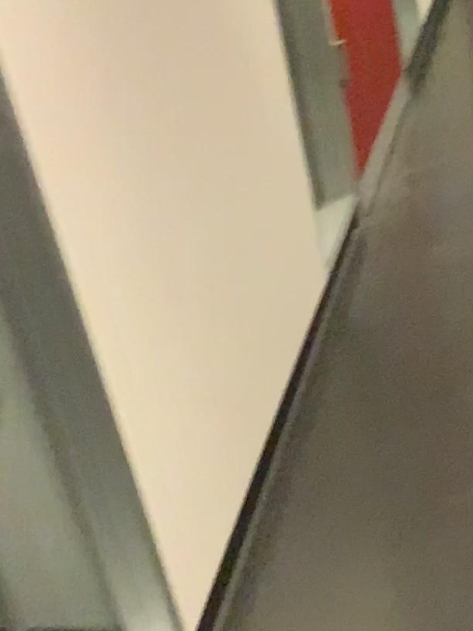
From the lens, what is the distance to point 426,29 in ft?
16.1

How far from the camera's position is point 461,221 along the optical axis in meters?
3.29

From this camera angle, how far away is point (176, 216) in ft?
6.94

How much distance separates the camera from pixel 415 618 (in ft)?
6.51

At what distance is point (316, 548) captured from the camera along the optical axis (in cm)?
220

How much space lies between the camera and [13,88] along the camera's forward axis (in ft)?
5.10

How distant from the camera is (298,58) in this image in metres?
3.15

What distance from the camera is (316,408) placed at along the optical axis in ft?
8.55

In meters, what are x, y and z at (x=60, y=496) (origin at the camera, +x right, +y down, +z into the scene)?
(-0.25, 0.26, 1.78)

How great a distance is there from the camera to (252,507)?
234 centimetres

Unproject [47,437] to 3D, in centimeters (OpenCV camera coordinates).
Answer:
(-26, 17, 172)
